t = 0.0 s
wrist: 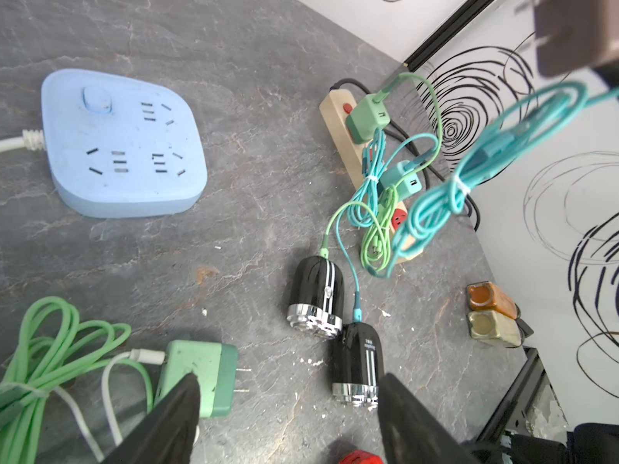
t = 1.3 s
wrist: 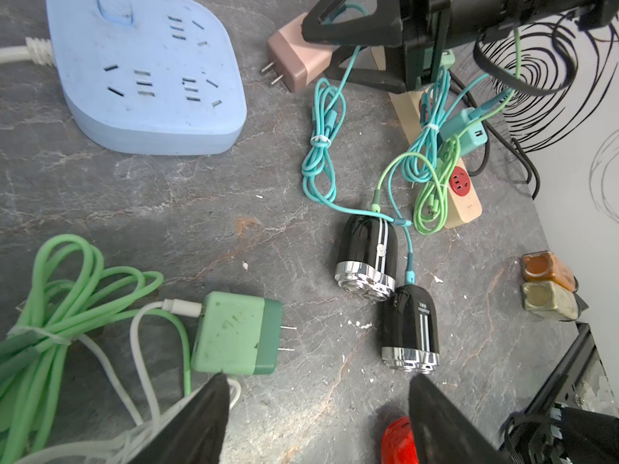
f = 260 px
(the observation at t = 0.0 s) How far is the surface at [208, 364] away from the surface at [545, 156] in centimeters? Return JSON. {"result_cm": 73.5}
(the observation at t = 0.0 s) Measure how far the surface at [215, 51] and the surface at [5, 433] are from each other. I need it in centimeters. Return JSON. {"result_cm": 34.2}
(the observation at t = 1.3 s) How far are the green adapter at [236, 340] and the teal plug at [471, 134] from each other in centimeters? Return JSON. {"result_cm": 29.0}
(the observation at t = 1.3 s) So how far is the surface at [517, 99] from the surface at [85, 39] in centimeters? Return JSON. {"result_cm": 78.1}
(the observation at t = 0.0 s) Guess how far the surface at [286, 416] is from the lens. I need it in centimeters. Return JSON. {"result_cm": 21.5}
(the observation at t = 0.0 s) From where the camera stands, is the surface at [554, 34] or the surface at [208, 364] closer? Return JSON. {"result": "surface at [554, 34]"}
